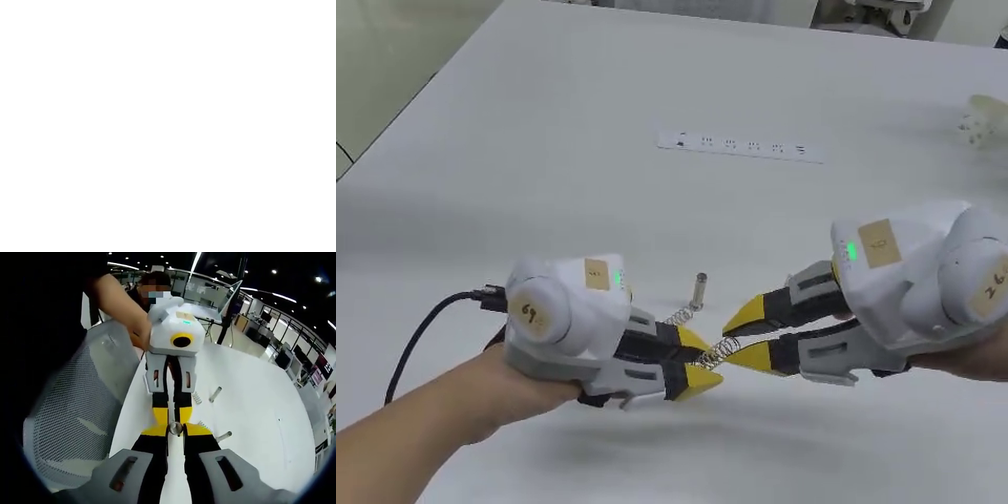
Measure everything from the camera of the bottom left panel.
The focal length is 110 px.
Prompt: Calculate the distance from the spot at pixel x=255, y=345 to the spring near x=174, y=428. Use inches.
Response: 199.1 in

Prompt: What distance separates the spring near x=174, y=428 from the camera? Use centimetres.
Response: 12.0 cm

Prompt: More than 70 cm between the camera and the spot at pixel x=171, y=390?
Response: nope

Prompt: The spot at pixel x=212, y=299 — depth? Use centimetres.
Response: 422.2 cm

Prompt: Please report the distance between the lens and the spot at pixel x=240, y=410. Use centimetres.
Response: 29.8 cm

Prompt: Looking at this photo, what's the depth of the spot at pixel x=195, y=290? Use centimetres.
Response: 413.9 cm

